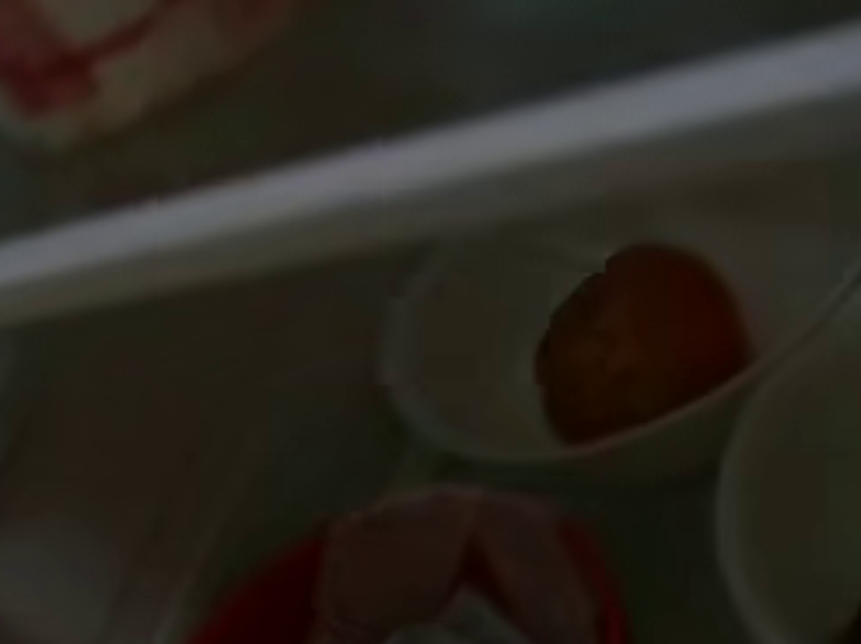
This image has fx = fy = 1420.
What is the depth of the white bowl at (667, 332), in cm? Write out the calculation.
Physical span ≈ 13.6 cm
Opposite edges: (392, 401), (847, 288)
Span in the image = √((847 − 392)² + (401 − 288)²) = 469 px
Distance from the camera = focal length × physical span / span in the image = 1420 × 13.6 / 469 = 41.2 cm
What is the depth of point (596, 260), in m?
0.45
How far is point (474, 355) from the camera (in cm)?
44.7
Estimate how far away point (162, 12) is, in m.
0.19
